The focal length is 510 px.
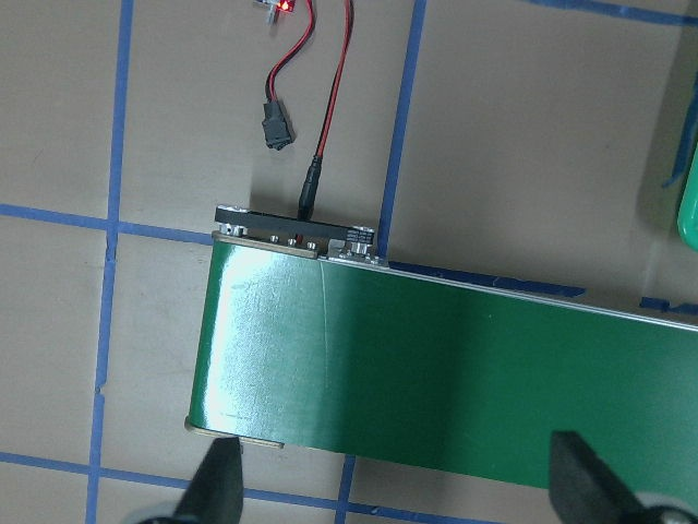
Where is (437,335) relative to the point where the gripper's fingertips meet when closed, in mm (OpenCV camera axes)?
(54, -2, 229)

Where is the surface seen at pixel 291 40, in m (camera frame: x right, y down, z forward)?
(-0.050, -0.187, 0.424)

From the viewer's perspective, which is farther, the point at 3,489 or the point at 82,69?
the point at 3,489

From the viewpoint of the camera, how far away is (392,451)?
40.1 cm

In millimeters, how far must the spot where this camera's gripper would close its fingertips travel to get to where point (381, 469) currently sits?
353

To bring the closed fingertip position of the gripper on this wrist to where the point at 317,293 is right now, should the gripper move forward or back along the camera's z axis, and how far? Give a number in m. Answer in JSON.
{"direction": "forward", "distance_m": 0.226}

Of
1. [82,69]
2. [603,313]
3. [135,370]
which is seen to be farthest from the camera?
[135,370]

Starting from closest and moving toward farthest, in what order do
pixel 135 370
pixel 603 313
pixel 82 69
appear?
pixel 603 313
pixel 82 69
pixel 135 370

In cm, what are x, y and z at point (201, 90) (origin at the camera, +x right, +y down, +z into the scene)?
(-12.8, -14.8, 43.1)

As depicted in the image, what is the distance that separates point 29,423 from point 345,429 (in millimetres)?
313

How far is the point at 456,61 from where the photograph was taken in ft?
1.396

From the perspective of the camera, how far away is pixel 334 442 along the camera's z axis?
40.0 centimetres

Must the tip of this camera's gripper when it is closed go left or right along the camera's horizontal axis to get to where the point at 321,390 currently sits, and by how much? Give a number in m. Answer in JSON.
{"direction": "left", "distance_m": 0.036}

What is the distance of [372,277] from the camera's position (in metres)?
0.384

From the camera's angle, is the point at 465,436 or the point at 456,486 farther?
the point at 456,486

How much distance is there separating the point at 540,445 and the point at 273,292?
244mm

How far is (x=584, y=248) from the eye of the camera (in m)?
0.449

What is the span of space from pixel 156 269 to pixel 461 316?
0.271 meters

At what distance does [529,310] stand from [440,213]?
0.379 feet

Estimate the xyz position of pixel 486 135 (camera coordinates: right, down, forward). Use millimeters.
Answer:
(116, -110, 435)

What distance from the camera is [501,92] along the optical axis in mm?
429

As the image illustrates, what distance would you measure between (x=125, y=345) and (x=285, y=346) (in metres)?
0.175

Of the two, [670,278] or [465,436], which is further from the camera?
[670,278]

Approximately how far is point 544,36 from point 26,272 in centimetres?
49.8

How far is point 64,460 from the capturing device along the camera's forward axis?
19.15 inches

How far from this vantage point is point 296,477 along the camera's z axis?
1.597ft

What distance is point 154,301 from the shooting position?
46.0cm
